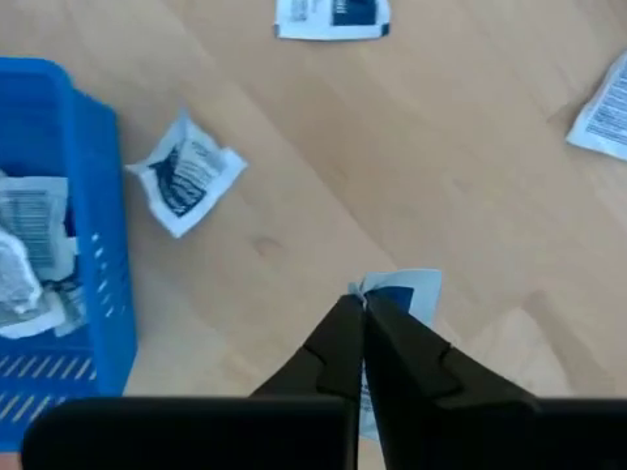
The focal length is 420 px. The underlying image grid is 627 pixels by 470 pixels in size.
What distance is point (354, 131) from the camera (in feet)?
0.630

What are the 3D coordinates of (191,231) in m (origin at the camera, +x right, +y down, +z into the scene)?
(-0.060, -0.002, 0.206)

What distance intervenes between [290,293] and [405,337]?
0.142m

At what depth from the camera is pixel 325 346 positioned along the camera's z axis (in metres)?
0.073

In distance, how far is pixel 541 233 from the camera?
0.669 ft

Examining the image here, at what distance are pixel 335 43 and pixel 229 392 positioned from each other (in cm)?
18.6

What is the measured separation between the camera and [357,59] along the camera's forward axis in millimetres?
183

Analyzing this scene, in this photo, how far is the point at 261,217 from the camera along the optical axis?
0.669 ft

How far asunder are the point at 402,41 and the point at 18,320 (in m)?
0.218

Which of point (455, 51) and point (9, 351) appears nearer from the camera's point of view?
point (455, 51)

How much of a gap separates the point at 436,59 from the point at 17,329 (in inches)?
9.09

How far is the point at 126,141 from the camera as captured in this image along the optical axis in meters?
0.194

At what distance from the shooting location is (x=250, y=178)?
0.199 meters

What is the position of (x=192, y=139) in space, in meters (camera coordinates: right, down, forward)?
(-0.054, -0.043, 0.190)

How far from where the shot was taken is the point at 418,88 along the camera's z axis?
186mm

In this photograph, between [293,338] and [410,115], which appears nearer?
[410,115]

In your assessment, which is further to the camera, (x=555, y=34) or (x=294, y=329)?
(x=294, y=329)
